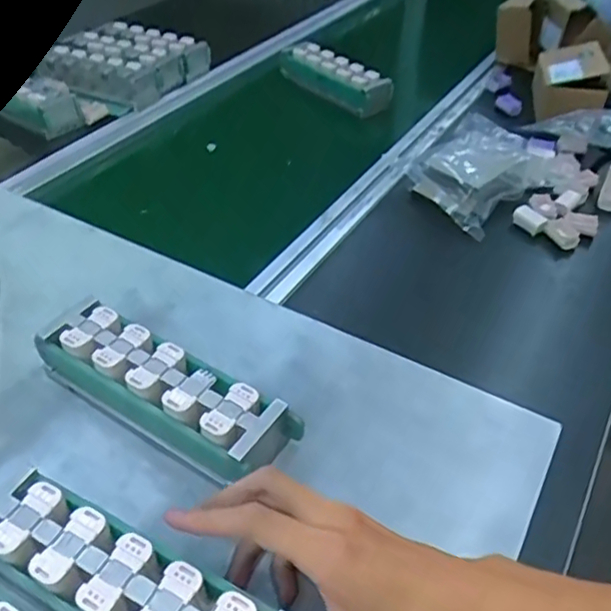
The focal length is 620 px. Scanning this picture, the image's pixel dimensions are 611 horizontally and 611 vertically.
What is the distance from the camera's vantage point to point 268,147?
0.812 metres

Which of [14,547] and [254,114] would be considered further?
[254,114]

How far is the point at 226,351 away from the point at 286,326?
56 millimetres

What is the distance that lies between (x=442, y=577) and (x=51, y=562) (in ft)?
0.675

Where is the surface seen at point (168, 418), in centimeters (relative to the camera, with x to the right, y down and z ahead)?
(-9.1, 7.5, 41.1)

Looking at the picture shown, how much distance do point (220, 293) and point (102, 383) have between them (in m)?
0.154

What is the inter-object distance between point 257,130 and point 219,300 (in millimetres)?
343

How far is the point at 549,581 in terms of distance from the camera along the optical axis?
1.085ft

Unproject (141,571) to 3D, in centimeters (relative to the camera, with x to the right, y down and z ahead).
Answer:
(-8.7, 14.1, 32.7)

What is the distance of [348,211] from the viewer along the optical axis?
2.308 feet

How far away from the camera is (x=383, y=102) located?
91.3 centimetres

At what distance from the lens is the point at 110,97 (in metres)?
0.910

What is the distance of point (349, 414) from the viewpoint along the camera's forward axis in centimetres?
45.7

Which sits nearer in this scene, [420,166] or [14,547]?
[14,547]

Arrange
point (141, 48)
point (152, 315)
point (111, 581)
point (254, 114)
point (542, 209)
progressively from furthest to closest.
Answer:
point (141, 48), point (254, 114), point (542, 209), point (152, 315), point (111, 581)

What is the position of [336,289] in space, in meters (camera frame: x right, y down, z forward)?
(0.035, -0.018, 0.716)

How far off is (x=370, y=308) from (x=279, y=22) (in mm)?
988

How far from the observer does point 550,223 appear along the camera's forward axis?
68.6 centimetres

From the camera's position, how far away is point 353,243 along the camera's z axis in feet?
2.328

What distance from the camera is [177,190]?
34.71 inches

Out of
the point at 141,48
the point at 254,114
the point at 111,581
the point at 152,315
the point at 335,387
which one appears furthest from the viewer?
the point at 141,48

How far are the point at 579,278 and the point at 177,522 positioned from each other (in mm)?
503

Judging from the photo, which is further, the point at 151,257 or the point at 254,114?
the point at 254,114
